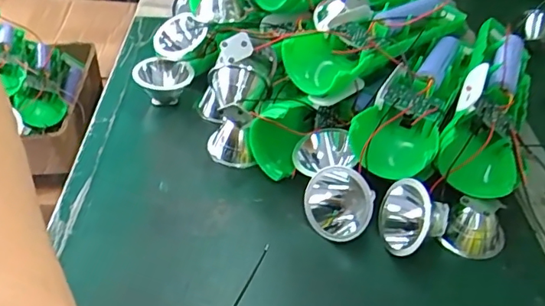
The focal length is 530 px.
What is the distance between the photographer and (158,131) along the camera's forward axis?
0.39 m

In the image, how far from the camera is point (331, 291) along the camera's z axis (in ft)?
0.95

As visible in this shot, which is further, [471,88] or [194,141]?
[194,141]

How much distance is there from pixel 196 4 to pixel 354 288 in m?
0.26

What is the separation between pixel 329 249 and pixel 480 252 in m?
0.09

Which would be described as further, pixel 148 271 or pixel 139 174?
pixel 139 174

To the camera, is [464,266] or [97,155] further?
[97,155]

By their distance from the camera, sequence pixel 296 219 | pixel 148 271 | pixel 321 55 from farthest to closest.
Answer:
1. pixel 321 55
2. pixel 296 219
3. pixel 148 271

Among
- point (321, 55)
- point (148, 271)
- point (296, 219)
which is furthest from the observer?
point (321, 55)

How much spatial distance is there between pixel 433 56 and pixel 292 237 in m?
0.16

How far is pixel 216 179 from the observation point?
1.152ft

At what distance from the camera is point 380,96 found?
0.33 meters

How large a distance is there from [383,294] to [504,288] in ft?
0.23

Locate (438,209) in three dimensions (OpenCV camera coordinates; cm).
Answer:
(9.7, 3.3, 30.9)

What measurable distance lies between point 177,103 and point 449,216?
8.51 inches

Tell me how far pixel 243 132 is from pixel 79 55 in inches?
17.21

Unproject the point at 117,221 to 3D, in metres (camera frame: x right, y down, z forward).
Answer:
(-0.092, 0.041, 0.313)

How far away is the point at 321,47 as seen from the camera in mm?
358

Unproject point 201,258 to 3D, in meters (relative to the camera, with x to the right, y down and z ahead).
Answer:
(-0.040, 0.060, 0.298)

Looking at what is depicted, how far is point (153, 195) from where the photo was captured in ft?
1.10

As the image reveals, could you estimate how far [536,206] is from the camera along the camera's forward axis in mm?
347

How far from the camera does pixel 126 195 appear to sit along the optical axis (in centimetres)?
33.3

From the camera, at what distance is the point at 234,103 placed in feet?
1.10
